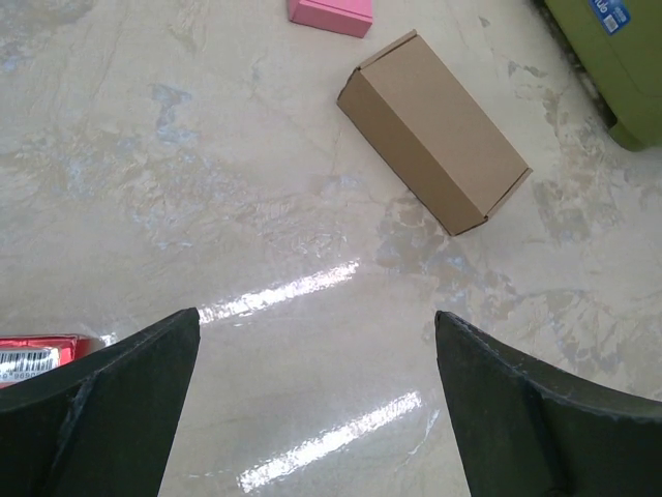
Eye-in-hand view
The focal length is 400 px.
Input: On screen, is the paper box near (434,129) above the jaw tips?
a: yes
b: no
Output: a
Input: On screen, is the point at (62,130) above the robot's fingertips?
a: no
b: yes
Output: b
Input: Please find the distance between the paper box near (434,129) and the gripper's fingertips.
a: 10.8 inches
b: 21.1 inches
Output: a
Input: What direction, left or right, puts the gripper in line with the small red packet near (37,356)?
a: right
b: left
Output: b
